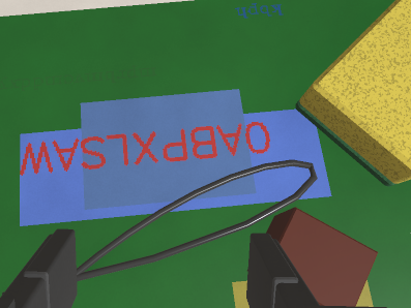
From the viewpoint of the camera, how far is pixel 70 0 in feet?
0.72

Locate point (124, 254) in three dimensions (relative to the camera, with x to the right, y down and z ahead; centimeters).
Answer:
(-4.0, 5.0, 18.2)

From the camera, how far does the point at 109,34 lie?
21.5 cm

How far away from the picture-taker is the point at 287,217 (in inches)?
6.58

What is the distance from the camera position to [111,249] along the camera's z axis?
179 millimetres

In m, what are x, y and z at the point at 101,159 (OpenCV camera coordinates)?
(-0.055, 0.003, 0.194)

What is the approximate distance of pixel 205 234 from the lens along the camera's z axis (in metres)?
0.19

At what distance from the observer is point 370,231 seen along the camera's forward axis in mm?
198

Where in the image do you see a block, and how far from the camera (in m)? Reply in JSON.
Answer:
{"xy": [323, 256], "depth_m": 0.159}

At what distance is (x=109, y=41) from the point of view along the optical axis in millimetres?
214

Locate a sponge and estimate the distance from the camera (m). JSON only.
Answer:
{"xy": [408, 81], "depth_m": 0.191}

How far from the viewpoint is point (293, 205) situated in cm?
19.8
